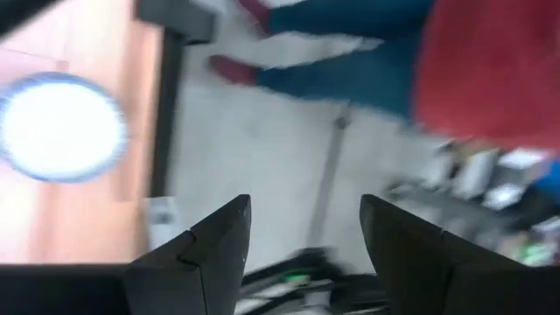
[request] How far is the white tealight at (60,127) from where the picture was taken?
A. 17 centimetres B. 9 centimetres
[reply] A
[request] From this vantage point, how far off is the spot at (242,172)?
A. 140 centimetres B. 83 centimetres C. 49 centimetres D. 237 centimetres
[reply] A
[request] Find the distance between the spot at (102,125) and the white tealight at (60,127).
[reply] 2 centimetres
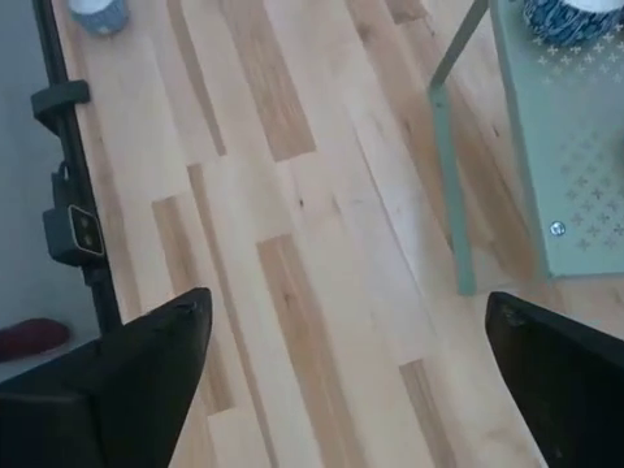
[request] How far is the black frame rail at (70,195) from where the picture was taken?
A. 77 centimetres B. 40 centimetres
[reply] B
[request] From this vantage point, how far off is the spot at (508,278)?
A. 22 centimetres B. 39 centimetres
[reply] B
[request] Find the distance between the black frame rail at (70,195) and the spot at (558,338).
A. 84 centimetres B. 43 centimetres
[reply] B
